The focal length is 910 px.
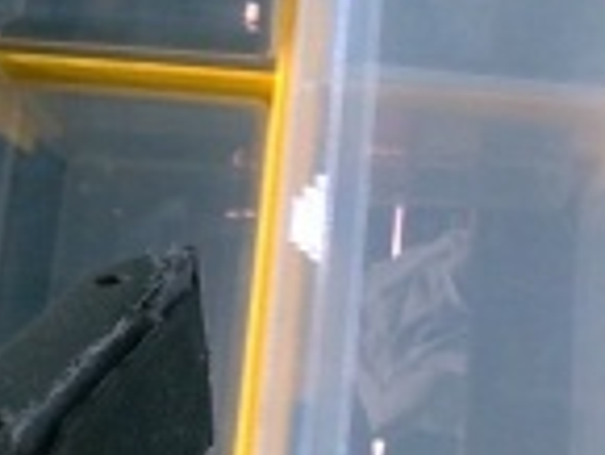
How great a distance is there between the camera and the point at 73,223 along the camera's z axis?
0.255 m

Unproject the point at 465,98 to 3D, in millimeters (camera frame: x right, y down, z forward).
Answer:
(30, -24, 164)

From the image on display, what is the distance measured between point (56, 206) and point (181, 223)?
0.034 meters

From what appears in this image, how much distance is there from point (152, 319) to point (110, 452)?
0.013 meters

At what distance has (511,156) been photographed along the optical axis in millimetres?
165

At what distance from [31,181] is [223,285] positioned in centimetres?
5.8

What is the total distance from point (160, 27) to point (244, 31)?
22 mm

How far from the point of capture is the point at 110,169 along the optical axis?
0.836 ft

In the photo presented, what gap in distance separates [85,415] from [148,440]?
12 millimetres

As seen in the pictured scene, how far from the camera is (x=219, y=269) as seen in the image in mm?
244

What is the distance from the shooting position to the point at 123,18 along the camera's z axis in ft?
0.831

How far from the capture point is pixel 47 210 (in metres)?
0.256

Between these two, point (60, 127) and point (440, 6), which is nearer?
point (440, 6)

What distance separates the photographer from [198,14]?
0.251 m

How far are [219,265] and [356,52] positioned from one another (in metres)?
0.099

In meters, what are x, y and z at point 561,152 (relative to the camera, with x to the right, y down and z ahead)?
(0.048, -0.014, 0.164)

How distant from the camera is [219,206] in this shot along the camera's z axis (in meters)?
0.247

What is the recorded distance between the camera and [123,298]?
3.51 inches

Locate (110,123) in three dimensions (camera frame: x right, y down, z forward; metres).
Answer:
(-0.049, -0.028, 0.255)

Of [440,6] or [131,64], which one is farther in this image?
[131,64]
